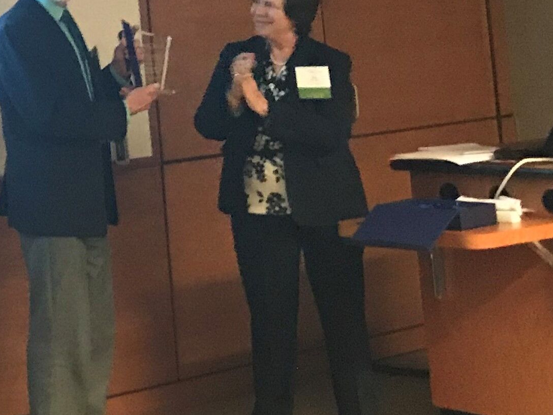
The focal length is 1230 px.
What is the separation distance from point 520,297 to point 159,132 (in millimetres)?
1597

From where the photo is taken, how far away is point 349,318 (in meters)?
3.77

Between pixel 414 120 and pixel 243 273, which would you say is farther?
pixel 414 120

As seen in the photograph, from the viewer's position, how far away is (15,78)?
3.45 metres

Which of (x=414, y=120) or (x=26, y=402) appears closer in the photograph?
(x=26, y=402)

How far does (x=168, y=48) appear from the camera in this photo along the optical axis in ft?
13.2

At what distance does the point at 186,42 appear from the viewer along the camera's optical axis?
4620 mm

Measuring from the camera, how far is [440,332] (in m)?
3.83

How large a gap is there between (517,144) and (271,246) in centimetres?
82

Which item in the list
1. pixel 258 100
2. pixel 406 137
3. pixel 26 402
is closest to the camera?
pixel 258 100

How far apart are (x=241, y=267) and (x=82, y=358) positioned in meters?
0.58

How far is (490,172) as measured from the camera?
3.60 meters

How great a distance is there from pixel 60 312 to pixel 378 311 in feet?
6.44

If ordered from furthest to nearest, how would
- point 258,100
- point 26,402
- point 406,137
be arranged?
point 406,137
point 26,402
point 258,100

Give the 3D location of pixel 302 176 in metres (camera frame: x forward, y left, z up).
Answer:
(3.64, -0.08, 0.09)

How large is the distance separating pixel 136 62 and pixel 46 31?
34cm

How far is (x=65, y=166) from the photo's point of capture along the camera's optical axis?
350 cm

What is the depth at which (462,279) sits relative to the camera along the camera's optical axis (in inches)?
147

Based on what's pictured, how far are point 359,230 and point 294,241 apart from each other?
13.0 inches

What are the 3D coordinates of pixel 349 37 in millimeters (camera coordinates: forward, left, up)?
(5078, -299, 698)

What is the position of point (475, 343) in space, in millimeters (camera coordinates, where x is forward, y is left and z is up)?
(3714, -593, -403)

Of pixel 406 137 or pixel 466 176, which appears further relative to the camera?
pixel 406 137

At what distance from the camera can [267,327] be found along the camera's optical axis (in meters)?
3.80
